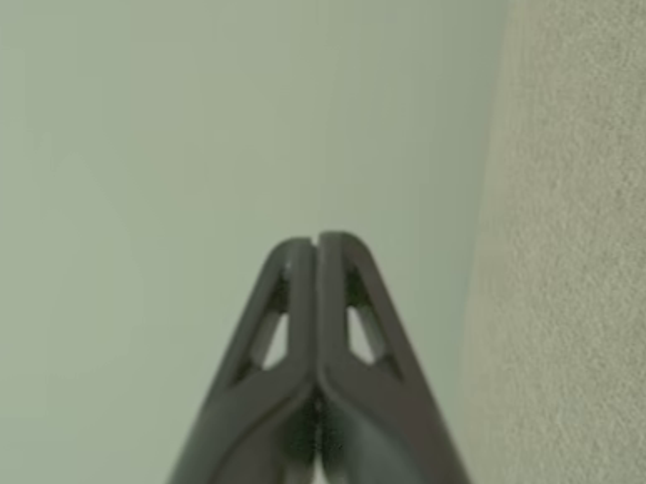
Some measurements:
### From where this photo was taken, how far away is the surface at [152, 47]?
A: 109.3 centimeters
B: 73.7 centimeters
B

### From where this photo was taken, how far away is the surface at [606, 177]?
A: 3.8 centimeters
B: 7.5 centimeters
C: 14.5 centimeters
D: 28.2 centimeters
D

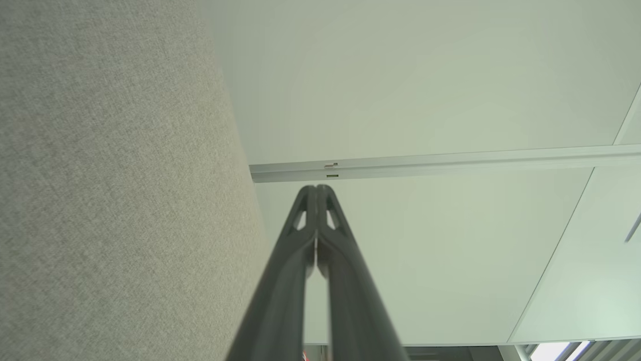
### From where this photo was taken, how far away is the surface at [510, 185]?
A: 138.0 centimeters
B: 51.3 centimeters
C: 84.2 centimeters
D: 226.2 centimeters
C

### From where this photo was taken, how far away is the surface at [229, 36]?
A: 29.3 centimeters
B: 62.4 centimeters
B

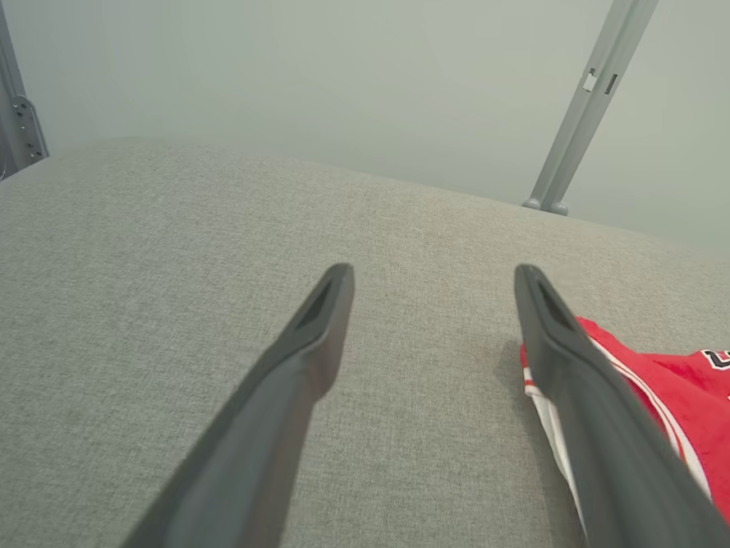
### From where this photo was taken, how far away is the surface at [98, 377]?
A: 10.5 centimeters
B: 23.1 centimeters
B

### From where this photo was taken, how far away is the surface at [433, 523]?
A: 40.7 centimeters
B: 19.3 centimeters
B

